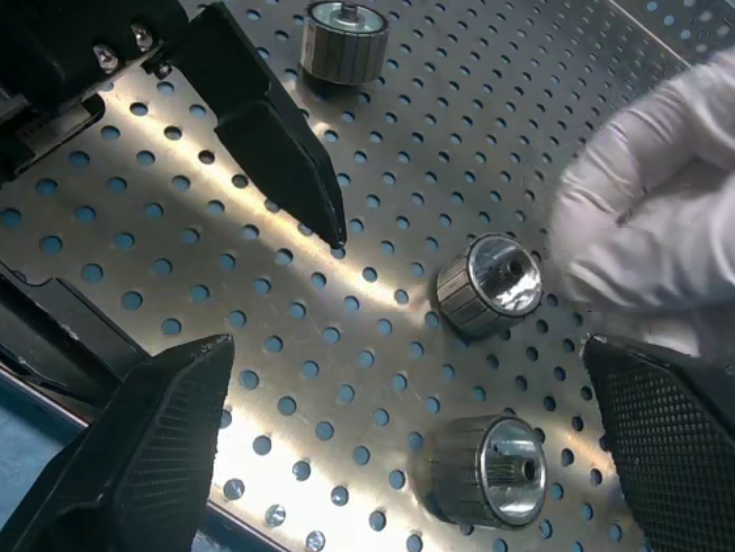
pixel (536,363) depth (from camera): 23.3 cm.
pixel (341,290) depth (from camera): 20.3 cm.
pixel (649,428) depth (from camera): 8.1 cm.
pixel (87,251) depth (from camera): 16.7 cm.
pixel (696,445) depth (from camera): 7.0 cm.
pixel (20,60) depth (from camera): 9.2 cm.
